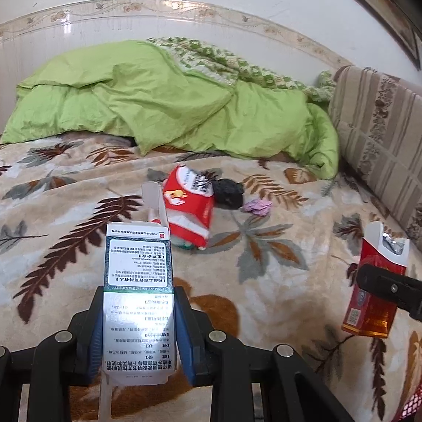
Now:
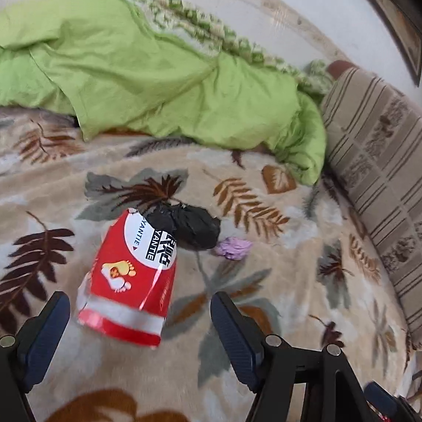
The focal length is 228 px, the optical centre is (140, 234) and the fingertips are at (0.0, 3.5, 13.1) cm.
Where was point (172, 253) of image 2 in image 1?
[209, 187]
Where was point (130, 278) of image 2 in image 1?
[183, 198]
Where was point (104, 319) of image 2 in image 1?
[168, 222]
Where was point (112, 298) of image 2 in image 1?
[173, 208]
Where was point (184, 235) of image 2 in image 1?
[219, 197]
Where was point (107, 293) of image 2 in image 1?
[169, 206]
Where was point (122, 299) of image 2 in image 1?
[179, 209]
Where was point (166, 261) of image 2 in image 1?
[205, 190]
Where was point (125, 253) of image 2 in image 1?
[178, 186]
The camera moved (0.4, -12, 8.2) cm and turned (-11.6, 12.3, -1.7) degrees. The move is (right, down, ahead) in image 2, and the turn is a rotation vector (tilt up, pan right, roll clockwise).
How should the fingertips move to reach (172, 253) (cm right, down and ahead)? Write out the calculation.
Same point in image 1: (209, 187)
Lens distortion: small
With the camera's turn undone = (209, 187) rotated by (11.6, -12.3, 1.7) degrees = (163, 141)
Parallax in y = 141 - 253 = -112 px
Pixels from centre = 141 - 234 = -93 px
Depth = (focal length * move down - pixels from centre * move ahead) / parallax = (228 * (-12) - (-93) * 8.2) / (-112) = (-2736 - (-762.6)) / (-112) = -1973.4 / (-112) = 17.6 cm
Right of the camera = (x - centre x) * depth / focal length = (172 - 140) * 17.6 / 228 = 2.5 cm
Down from the camera = (y - centre y) * depth / focal length = (253 - 234) * 17.6 / 228 = 1.5 cm
From the fingertips = (right, down, depth) - fingertips = (2.5, 1.5, 17.6) - (0.0, 3.5, 13.1) = (2.5, -2.0, 4.5) cm
Is that point where the fingertips would close? no
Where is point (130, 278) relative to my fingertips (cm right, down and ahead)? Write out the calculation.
Same point in image 1: (183, 198)
Lens distortion: small
With the camera's turn undone = (183, 198) rotated by (11.6, -12.3, 1.7) degrees = (136, 150)
Parallax in y = 150 - 278 = -128 px
Pixels from centre = 150 - 234 = -84 px
Depth = (focal length * move down - pixels from centre * move ahead) / parallax = (228 * (-12) - (-84) * 8.2) / (-128) = (-2736 - (-688.8)) / (-128) = -2047.2 / (-128) = 16.0 cm
Right of the camera = (x - centre x) * depth / focal length = (130 - 140) * 16.0 / 228 = -0.7 cm
Down from the camera = (y - centre y) * depth / focal length = (278 - 234) * 16.0 / 228 = 3.1 cm
From the fingertips = (right, down, depth) - fingertips = (-0.7, 3.1, 16.0) - (0.0, 3.5, 13.1) = (-0.7, -0.4, 2.9) cm
Is that point where the fingertips would close? no
